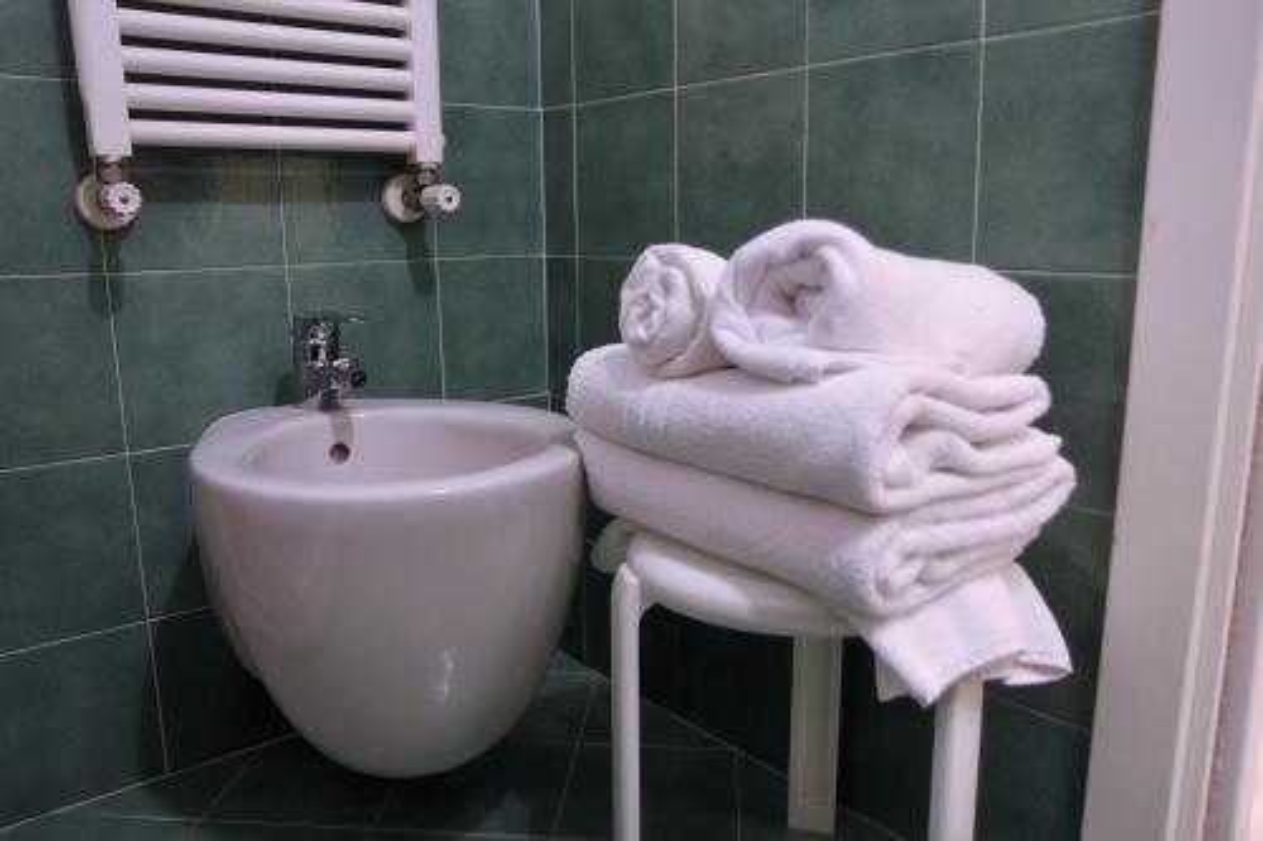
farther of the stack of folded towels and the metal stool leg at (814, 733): metal stool leg
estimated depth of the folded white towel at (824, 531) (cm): 107.3
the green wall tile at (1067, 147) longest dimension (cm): 20.6
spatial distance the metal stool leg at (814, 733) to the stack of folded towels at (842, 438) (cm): 50.7
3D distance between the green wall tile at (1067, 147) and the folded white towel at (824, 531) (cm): 41.3
